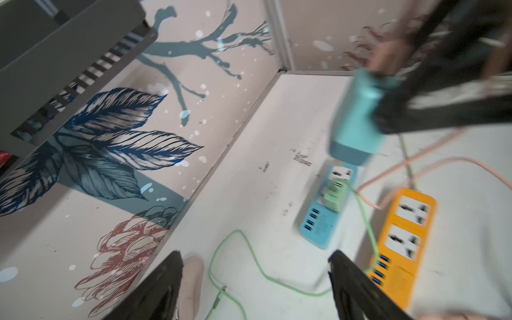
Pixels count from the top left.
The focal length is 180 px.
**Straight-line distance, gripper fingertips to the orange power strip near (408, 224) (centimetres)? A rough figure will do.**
Estimated at 29 cm.

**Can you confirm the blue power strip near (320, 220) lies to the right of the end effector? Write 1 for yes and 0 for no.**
1

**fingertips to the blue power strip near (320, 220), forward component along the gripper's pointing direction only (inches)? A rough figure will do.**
7 in in the pointing direction.

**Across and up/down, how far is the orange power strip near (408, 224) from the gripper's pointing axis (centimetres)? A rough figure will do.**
Move the gripper 23 cm to the right and 12 cm down.

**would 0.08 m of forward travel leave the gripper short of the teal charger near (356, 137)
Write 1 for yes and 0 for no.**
0

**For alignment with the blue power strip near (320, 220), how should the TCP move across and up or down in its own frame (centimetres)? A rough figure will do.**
To center the blue power strip near (320, 220) on the tool axis, the gripper moves 12 cm to the right and 15 cm down.

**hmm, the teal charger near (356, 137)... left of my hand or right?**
Pretty sure it's right.

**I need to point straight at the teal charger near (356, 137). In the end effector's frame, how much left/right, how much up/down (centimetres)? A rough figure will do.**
The sideways and vertical offset from the gripper's axis to the teal charger near (356, 137) is 6 cm to the right and 5 cm up.

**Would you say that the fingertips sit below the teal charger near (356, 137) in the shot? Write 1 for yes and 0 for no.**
1.

